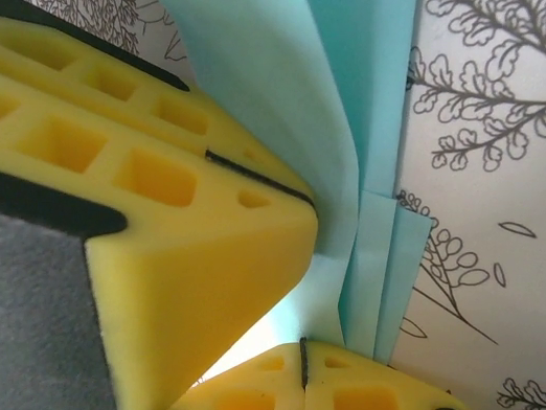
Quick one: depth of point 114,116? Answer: 6.3 cm
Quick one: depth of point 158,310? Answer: 4.8 cm
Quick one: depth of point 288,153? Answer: 7.8 cm
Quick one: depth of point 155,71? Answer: 8.2 cm
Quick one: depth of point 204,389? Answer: 7.0 cm
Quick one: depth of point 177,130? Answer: 6.7 cm
